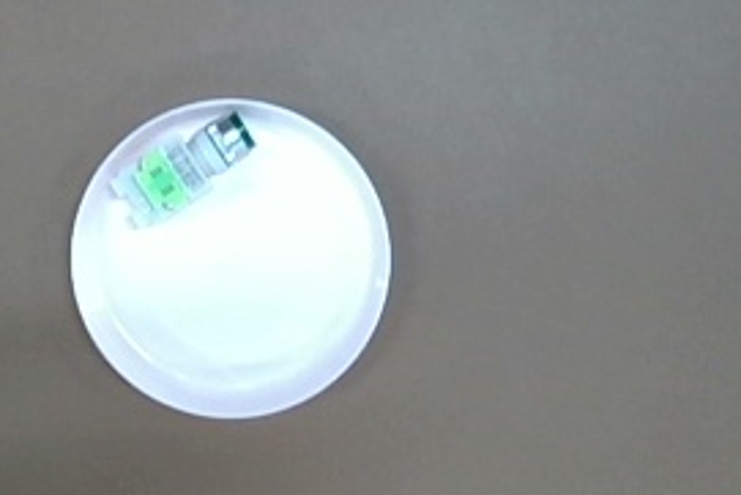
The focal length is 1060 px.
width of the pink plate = 18.6 cm
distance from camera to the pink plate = 62.3 cm
